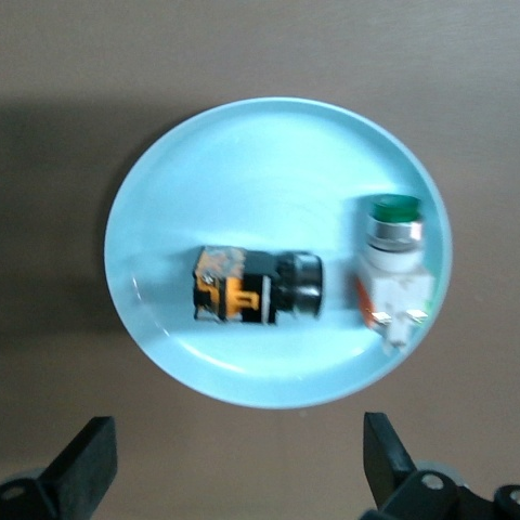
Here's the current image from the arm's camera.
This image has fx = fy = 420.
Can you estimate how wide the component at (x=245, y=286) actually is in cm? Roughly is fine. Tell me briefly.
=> Approximately 4 cm.
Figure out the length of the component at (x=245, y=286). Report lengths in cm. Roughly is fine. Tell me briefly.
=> Roughly 7 cm at its longest.
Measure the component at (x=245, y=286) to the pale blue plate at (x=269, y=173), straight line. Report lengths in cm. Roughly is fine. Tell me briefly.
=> Somewhere around 6 cm.
